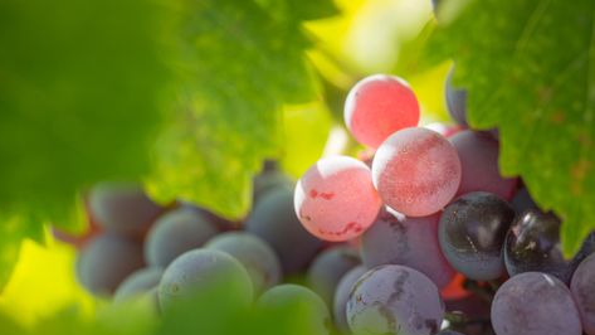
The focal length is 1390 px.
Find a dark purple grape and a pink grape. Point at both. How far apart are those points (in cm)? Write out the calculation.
Dark purple grape: at (476, 234), depth ≈ 21.1 cm
Pink grape: at (536, 316), depth ≈ 20.1 cm
Gap in the image plane ≈ 1.4 cm
Depth gap = 21.1 − 20.1 = 1.0 cm
Straight-line distance = √(gap in the image plane² + depth gap²) = √(1.4² + 1.0²) = 1.7 cm
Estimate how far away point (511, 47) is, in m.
0.20
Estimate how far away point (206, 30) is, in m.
0.23
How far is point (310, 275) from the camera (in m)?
0.26
